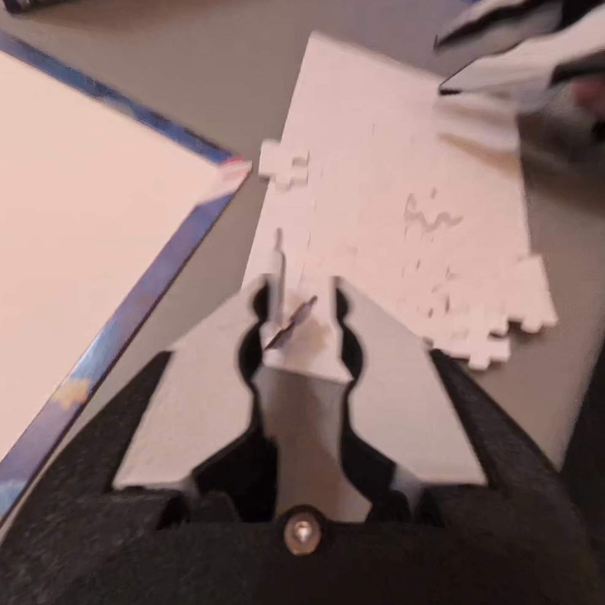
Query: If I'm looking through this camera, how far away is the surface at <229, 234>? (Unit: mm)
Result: About 204 millimeters.
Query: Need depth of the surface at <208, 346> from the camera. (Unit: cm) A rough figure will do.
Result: That's 10 centimeters.
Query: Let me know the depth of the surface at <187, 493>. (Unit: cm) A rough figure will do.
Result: About 6 centimeters.
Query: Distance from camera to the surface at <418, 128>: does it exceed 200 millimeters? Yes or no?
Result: Yes.
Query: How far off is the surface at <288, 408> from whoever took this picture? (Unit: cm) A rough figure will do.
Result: About 17 centimeters.
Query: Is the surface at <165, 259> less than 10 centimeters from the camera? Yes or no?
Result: No.
